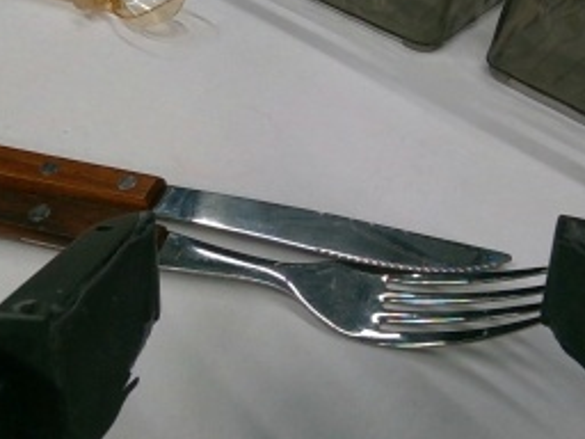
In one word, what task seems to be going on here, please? Grasping
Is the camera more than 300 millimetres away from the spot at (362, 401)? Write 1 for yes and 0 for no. 0
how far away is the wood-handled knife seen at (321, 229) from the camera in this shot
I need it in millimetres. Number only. 147
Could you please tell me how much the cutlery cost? I'm sorry, but the price can't be determined from the photo.
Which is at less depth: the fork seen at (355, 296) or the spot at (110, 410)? spot at (110, 410)
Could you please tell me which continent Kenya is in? It is in Africa.
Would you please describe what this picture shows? A serrated knife and a fork, both with brown handles, lie side by side on a white surface between dark gripper fingers, with parts of dark translucent containers at the top right.
